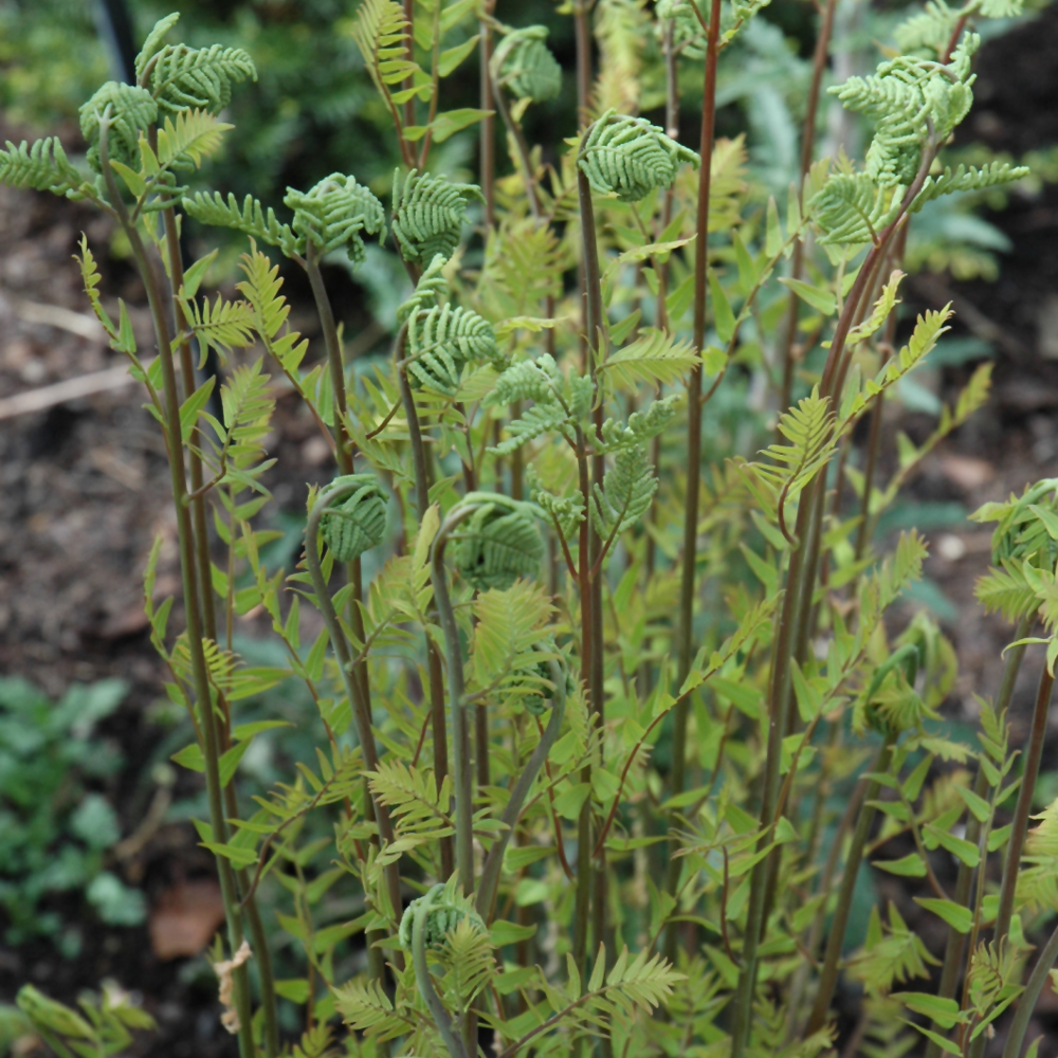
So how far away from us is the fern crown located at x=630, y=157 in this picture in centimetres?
76.2
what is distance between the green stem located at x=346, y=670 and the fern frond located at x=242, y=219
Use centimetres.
21.5
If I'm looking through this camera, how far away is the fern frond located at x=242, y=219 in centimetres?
78.6
